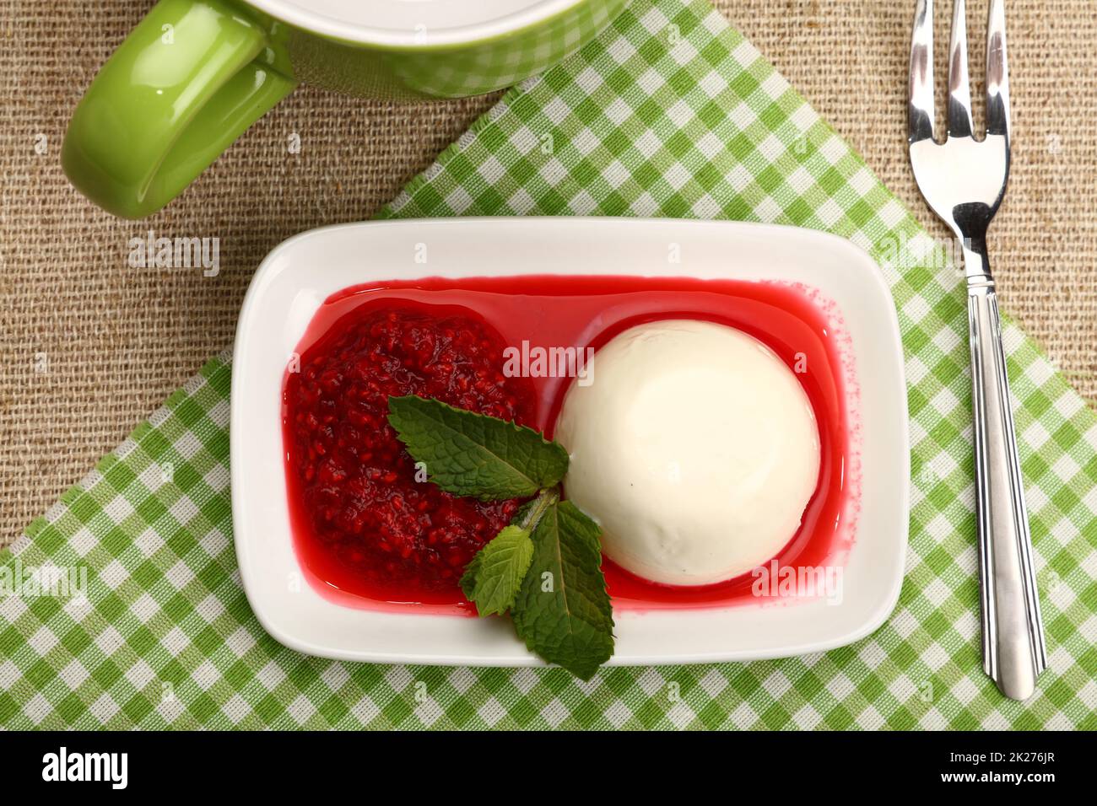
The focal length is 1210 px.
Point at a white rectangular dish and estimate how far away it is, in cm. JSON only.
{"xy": [603, 257], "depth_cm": 32.5}
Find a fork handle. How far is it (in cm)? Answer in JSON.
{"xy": [1001, 507], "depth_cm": 32.7}
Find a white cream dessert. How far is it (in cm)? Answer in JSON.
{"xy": [690, 451], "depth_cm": 30.3}
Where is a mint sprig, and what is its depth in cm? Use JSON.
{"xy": [531, 540], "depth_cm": 30.8}
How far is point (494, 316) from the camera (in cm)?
32.7
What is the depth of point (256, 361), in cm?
31.7
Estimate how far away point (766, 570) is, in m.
0.325
